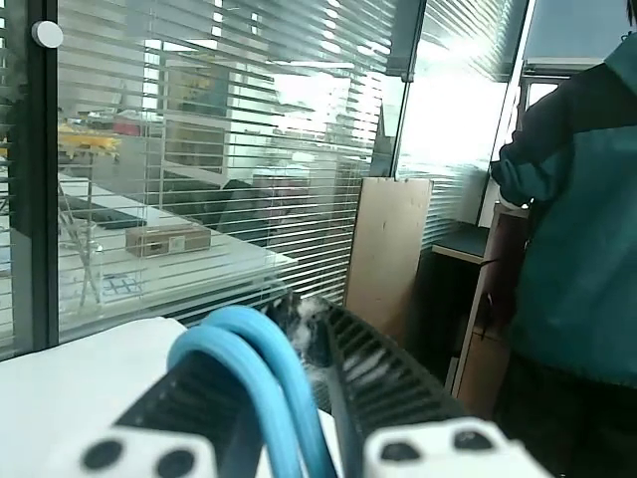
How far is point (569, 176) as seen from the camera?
0.82 metres

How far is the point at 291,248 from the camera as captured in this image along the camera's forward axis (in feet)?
3.71

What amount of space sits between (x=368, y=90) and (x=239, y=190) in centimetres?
48.2

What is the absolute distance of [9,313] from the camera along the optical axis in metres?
0.64

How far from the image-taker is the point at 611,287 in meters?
0.80

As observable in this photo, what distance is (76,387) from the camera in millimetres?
577

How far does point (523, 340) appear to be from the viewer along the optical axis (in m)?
0.95

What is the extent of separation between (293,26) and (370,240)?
690 mm

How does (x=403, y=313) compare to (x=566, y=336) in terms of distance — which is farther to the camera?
(x=403, y=313)

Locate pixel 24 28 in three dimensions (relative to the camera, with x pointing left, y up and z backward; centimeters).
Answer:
(37.5, 26.0, -54.9)

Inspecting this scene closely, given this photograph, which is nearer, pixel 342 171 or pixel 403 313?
pixel 342 171

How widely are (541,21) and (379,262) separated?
3.855 feet

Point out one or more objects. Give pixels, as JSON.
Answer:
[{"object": "blue strap", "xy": [261, 371]}]

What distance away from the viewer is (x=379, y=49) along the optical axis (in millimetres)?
1178

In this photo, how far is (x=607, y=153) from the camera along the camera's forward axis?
769 mm

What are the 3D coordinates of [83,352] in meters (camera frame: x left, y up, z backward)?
(0.362, -0.166, -0.663)

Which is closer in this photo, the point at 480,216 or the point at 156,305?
the point at 156,305

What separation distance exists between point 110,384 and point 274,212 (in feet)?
1.82
